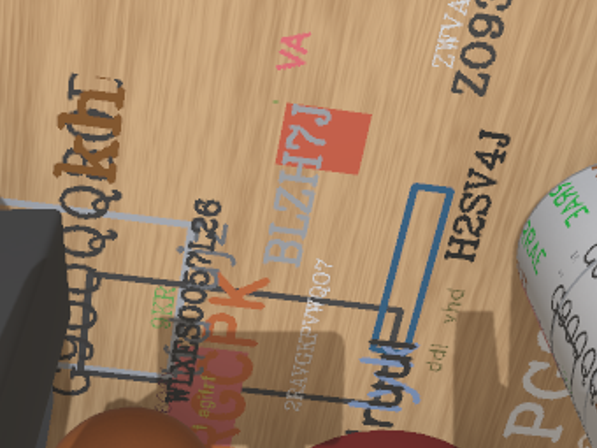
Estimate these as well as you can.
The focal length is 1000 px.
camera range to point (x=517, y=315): 28 cm
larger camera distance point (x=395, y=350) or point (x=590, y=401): Point (x=395, y=350)
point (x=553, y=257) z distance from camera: 24 cm
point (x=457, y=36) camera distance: 23 cm
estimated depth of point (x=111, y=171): 25 cm
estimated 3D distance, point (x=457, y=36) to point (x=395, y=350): 9 cm
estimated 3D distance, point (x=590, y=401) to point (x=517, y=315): 7 cm
